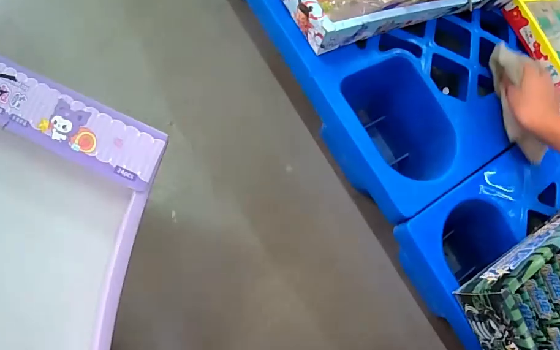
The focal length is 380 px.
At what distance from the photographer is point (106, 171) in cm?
24.3

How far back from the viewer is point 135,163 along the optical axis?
9.99 inches

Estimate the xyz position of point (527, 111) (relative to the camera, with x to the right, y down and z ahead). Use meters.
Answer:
(0.255, -0.075, 0.334)

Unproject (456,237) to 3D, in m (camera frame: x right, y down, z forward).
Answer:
(0.234, 0.082, 0.459)

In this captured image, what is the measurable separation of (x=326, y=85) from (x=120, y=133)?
215mm

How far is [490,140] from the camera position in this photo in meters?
0.39

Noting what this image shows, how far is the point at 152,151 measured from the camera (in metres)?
0.26

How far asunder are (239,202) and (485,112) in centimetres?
32.5

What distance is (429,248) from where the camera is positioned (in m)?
0.35

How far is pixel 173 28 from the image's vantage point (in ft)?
1.79

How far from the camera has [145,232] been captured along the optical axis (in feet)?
1.52

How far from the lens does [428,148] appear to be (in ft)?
1.45

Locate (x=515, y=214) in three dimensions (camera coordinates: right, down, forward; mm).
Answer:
(270, 42, 375)

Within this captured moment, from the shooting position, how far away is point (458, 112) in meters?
0.40
